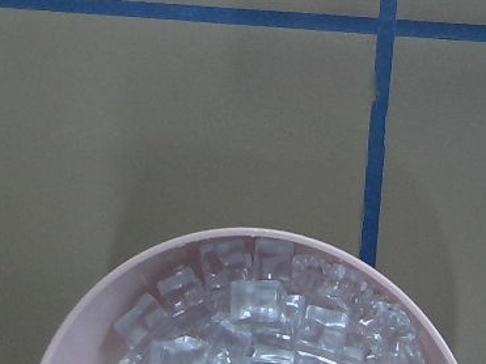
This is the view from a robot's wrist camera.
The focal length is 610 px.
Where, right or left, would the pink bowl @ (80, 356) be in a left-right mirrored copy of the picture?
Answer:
Right
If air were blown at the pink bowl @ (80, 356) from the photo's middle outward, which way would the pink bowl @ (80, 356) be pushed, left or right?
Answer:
Left
